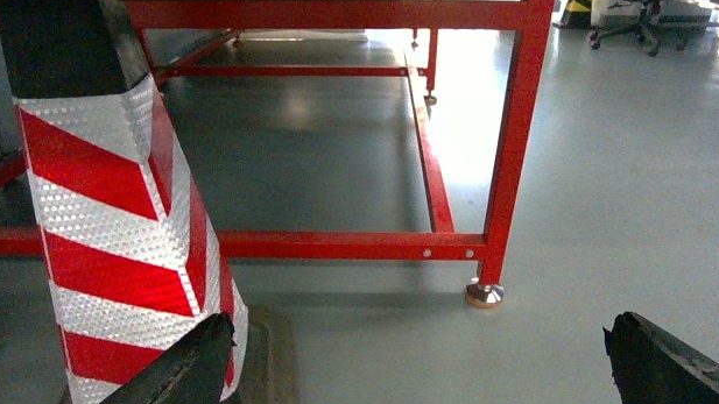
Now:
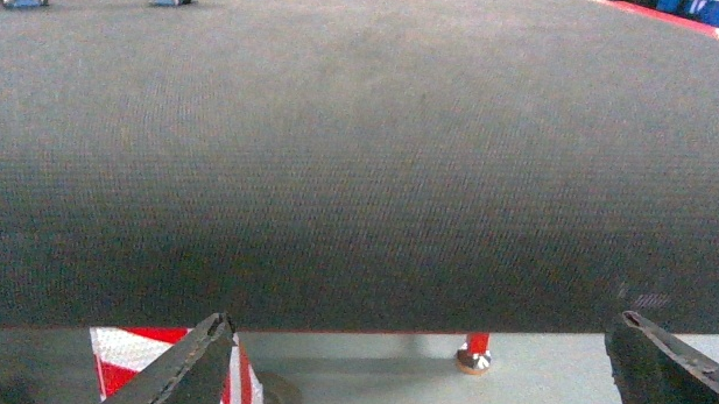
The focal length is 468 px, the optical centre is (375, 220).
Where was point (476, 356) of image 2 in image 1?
[487, 289]
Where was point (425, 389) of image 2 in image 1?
[432, 322]
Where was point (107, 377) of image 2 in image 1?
[54, 254]
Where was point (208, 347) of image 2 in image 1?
on the gripper
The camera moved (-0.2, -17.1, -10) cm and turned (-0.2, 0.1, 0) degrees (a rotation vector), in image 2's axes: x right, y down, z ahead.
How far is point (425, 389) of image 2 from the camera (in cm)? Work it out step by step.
Same point in image 1: (432, 322)
Lens distortion: small
With the camera's turn undone = (432, 322) rotated by (0.2, -0.1, 0) degrees = (431, 320)
Parallax in y = 320 − 389 = -69 px
Pixels from centre = 320 − 220 = 100 px
Depth = (focal length × move down − pixels from centre × move ahead) ÷ parallax = (468 × (-17.1) − 100 × (-10)) ÷ (-69) = (-8002.8 − (-1000)) ÷ (-69) = -7002.8 ÷ (-69) = 101.5 cm
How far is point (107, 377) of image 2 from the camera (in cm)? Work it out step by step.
Same point in image 1: (54, 254)
Lens distortion: small
With the camera's turn undone = (54, 254) rotated by (0.2, -0.1, 0) degrees = (53, 252)
Parallax in y = 252 − 377 = -125 px
Pixels from centre = 252 − 220 = 32 px
Depth = (focal length × move down − pixels from centre × move ahead) ÷ parallax = (468 × (-17.1) − 32 × (-10)) ÷ (-125) = (-8002.8 − (-320)) ÷ (-125) = -7682.8 ÷ (-125) = 61.5 cm
